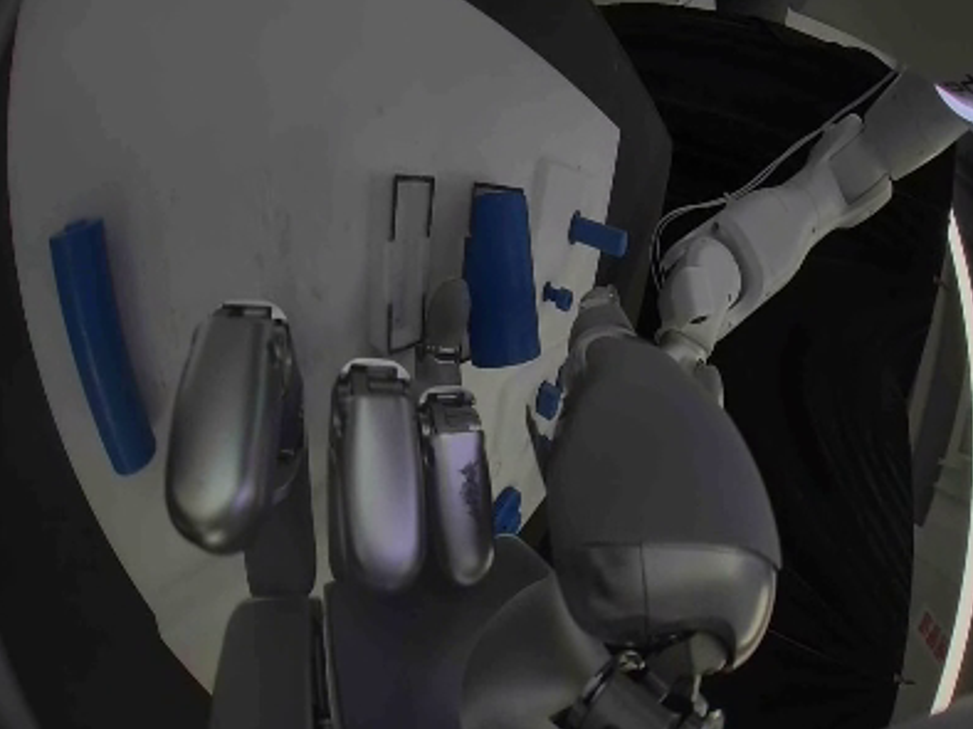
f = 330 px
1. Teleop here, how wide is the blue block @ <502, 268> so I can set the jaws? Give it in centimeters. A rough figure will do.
3 centimeters
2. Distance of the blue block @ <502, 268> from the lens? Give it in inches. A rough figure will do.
6 inches
